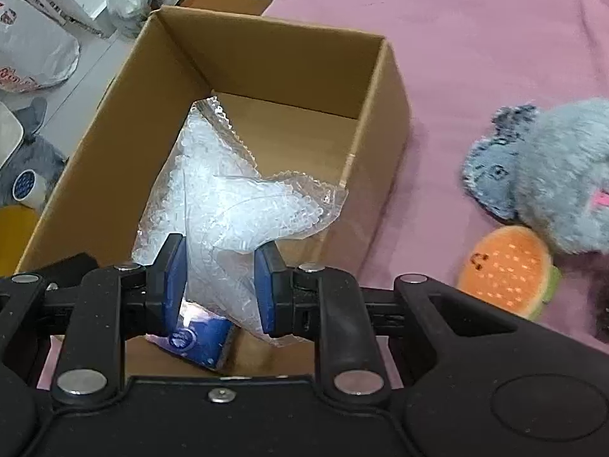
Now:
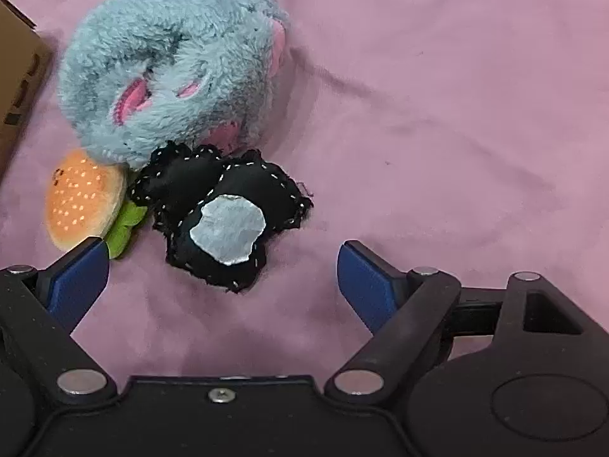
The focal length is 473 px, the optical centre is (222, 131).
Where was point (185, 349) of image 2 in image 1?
hidden
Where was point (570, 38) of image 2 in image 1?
out of view
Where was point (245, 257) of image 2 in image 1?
out of view
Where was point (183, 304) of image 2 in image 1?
hidden
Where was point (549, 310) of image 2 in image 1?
on the gripper
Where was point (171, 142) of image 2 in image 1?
out of view
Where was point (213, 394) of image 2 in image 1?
on the gripper
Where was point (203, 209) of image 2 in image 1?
out of view
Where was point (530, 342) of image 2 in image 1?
on the gripper
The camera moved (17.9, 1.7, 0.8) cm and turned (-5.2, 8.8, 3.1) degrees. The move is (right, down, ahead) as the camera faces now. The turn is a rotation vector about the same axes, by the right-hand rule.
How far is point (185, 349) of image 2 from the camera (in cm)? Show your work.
Same point in image 1: hidden, so can't triangulate
Estimated depth: about 18.6 cm
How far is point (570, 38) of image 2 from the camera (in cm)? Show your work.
Same point in image 1: out of view, so can't triangulate
Estimated depth: about 16.5 cm
